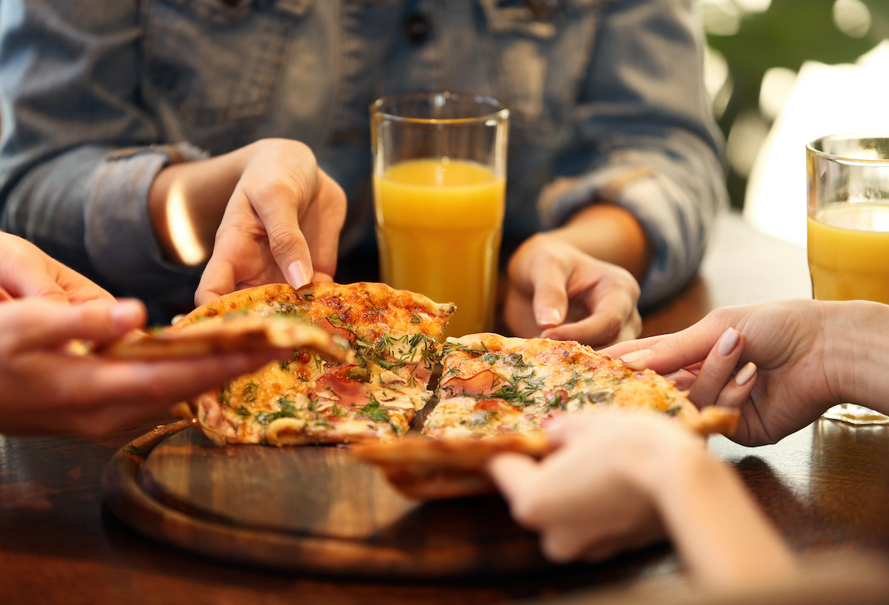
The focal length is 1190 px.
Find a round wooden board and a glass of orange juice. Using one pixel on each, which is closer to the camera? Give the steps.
Round wooden board: at (305, 510), depth ≈ 52.4 cm
Glass of orange juice: at (441, 197), depth ≈ 79.1 cm
Comparison: 52.4 < 79.1
Answer: round wooden board
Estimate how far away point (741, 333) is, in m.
0.608
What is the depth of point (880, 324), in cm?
59.3
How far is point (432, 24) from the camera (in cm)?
91.8
